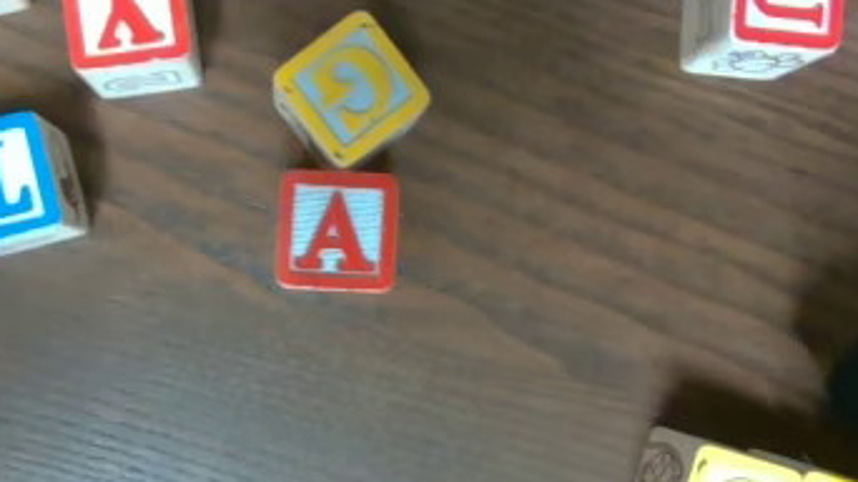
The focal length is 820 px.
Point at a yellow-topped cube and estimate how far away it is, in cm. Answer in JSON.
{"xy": [352, 91], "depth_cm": 20.7}
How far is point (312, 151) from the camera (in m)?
0.231
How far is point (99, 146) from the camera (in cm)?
23.4
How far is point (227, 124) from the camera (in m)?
0.236
